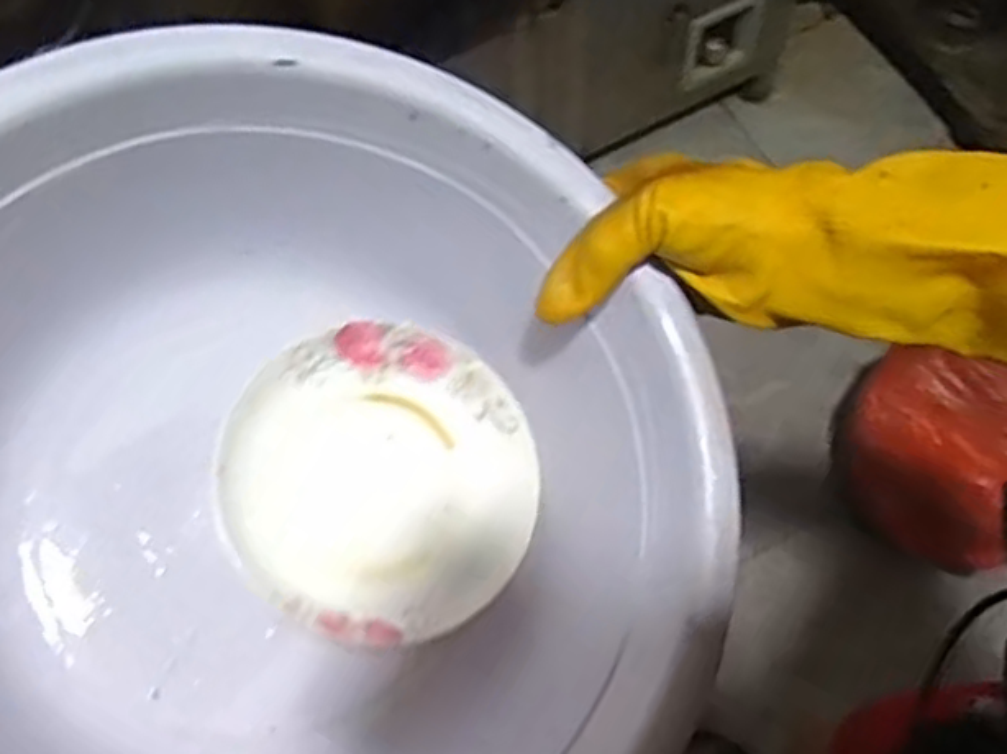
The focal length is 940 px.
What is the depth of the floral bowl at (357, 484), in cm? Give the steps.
Edges: (376, 320), (376, 647)
True size ≈ 18.6 cm
Size in pixels = 647 - 320 = 327 px
Distance = focal length · true size / size in pixels = 940 · 18.6 / 327 = 53.5 cm
